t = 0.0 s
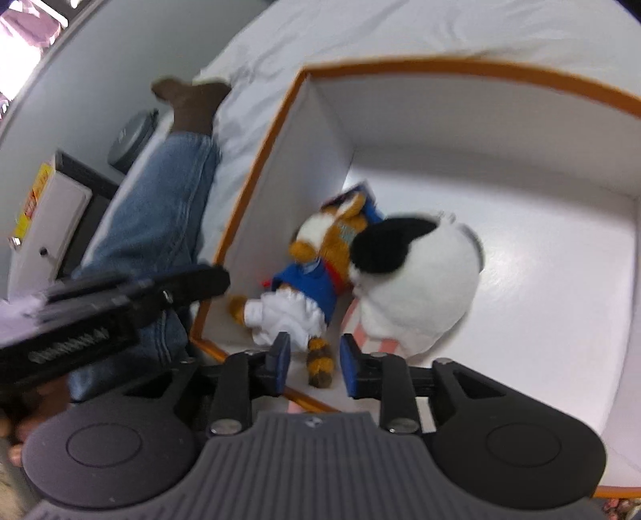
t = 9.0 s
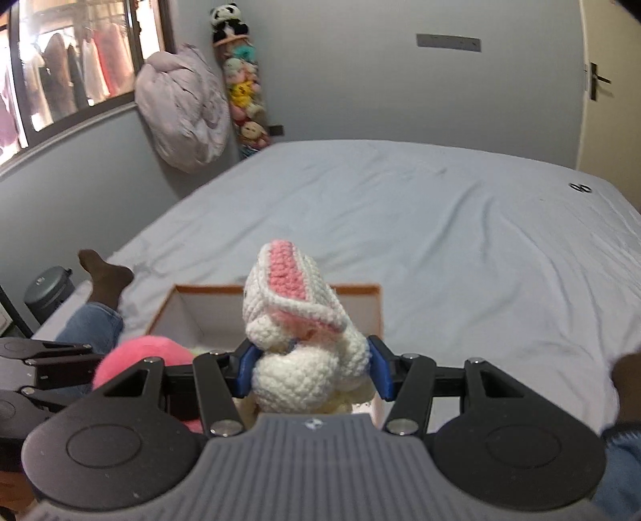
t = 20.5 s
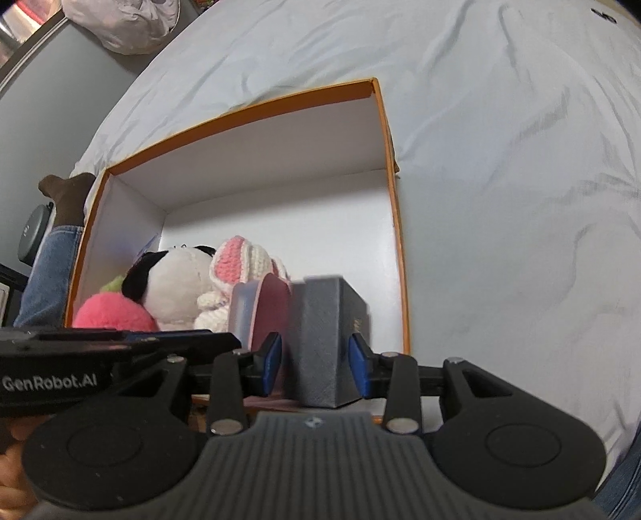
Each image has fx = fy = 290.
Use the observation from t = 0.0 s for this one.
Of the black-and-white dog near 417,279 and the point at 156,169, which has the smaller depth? The black-and-white dog near 417,279
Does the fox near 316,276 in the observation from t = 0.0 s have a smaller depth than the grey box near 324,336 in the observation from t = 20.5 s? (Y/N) N
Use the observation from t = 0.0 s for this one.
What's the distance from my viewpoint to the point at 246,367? About 8.6cm
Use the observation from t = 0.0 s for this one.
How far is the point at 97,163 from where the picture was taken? About 105.7cm
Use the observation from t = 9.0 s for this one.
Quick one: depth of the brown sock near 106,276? About 60.0cm
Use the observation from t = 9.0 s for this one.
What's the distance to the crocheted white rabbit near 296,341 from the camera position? About 10.9cm
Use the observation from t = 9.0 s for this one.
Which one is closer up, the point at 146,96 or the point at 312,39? The point at 146,96
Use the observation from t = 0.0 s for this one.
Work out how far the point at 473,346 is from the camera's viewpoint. About 18.5cm
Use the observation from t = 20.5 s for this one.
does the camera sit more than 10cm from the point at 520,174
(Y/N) Y
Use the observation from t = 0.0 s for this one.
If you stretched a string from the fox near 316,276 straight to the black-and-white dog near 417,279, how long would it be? About 6.1cm
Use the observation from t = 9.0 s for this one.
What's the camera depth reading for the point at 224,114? About 177.3cm
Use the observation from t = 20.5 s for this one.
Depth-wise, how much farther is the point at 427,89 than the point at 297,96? About 11.5cm
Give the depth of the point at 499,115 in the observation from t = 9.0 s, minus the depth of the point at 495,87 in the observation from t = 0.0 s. 128.3cm
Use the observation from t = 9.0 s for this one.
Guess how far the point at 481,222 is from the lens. About 63.6cm
